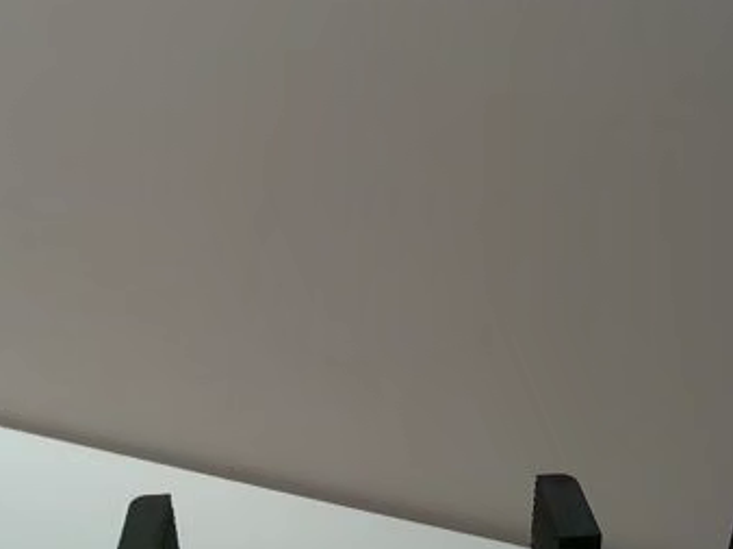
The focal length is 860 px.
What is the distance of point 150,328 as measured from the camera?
51.4 centimetres

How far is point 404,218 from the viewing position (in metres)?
0.454

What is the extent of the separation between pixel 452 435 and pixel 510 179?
5.84 inches

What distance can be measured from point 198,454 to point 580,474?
23.1 centimetres

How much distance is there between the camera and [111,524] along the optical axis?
0.467 m

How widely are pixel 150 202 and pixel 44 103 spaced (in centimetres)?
8.6

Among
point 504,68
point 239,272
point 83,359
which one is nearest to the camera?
point 504,68

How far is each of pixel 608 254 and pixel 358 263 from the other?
131 mm

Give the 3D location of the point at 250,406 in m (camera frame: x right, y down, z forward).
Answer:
(-0.070, 0.080, 0.511)

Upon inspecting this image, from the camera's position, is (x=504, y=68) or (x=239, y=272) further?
(x=239, y=272)

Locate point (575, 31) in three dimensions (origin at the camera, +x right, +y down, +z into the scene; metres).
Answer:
(0.099, -0.115, 0.409)

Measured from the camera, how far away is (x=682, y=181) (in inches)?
16.34

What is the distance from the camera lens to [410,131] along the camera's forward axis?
0.442 metres

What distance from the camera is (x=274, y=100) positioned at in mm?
456

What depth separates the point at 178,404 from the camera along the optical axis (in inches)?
20.63

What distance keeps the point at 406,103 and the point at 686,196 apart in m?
0.145

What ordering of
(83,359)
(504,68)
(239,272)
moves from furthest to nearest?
(83,359) > (239,272) > (504,68)

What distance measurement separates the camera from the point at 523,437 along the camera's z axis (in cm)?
47.0

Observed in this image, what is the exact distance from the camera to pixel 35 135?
500mm

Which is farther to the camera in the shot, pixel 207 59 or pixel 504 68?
pixel 207 59

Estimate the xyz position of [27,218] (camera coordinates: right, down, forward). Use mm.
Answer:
(-209, -35, 517)

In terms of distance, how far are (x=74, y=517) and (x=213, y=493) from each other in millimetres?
79

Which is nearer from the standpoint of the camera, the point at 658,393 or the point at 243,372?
the point at 658,393
